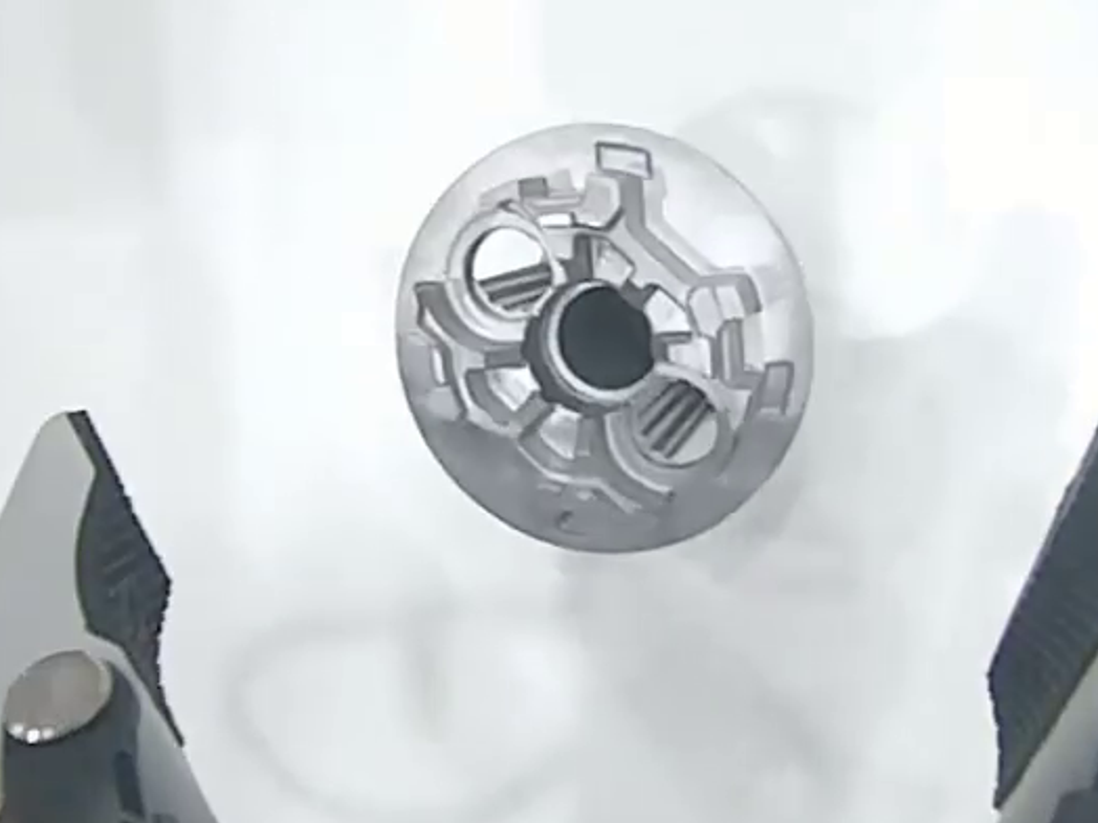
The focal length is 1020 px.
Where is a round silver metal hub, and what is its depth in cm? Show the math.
Position in the image: (606, 346)
Edge pixels: (603, 126), (603, 549)
Size in pixels = 549 − 126 = 423 px
Actual size ≈ 5.7 cm
Distance from the camera = focal length × actual size / size in pixels = 1020 × 5.7 / 423 = 13.7 cm
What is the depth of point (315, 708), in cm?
22.6
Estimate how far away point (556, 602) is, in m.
0.20
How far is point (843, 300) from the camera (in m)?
0.18
